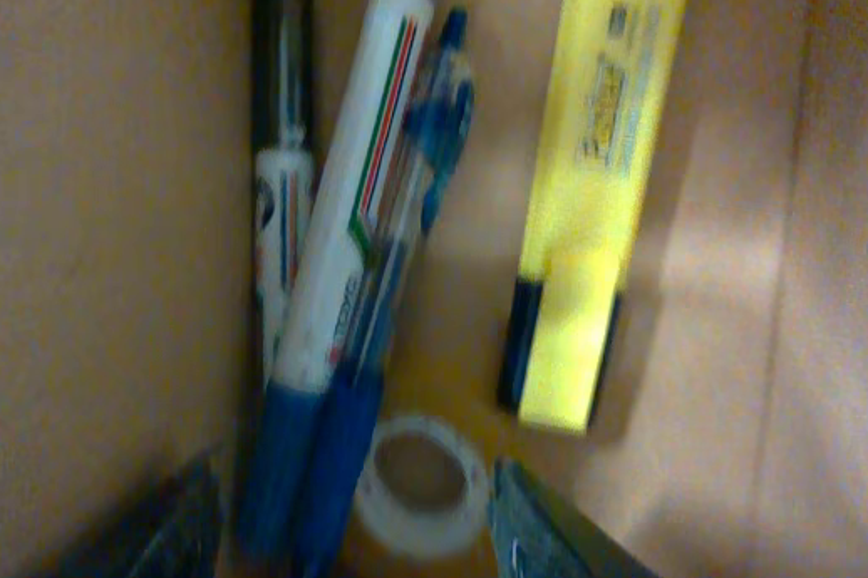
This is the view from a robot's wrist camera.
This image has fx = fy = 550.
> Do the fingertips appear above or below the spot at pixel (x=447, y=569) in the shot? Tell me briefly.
The fingertips appear above the spot at pixel (x=447, y=569) in the shot.
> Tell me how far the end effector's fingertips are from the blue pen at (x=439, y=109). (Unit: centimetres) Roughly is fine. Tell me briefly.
My estimate: 9 centimetres.
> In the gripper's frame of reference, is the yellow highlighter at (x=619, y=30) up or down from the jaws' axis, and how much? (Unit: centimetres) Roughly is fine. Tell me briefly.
It's 7 centimetres up.
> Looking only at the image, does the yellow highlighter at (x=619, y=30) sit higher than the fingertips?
Yes.
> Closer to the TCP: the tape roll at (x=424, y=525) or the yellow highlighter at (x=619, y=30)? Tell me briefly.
It's the tape roll that's closer.
